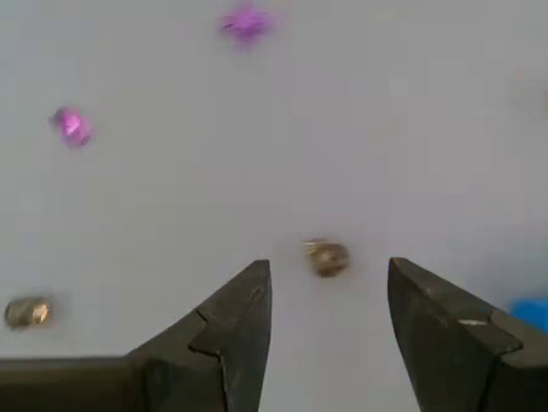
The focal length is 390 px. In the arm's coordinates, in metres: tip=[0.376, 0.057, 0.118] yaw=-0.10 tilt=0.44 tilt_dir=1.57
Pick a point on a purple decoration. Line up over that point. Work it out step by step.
Purple decoration: pixel (68, 120)
Where the gripper would land: (317, 265)
Gap right in the image ≈ -0.148 m
Gap up in the image ≈ 0.085 m
Image right, in the arm's axes = (cos(yaw), sin(yaw)) = (cos(-0.10), sin(-0.10)) = (0.995, -0.100)
Image up, in the arm's axes = (-sin(yaw), cos(yaw)) = (0.100, 0.995)
Move = gap right × image right + gap up × image up = -0.148 × (0.995, -0.100) + 0.085 × (0.100, 0.995) = (-0.139, 0.099) m
Target = tip + move = (0.376, 0.057) + (-0.139, 0.099) = (0.237, 0.156) m
Length of the move = √((-0.139)² + 0.099²) = 0.171 m
Lined up before the move (within 0.02 m)? 0.171 ≥ 0.02, so no
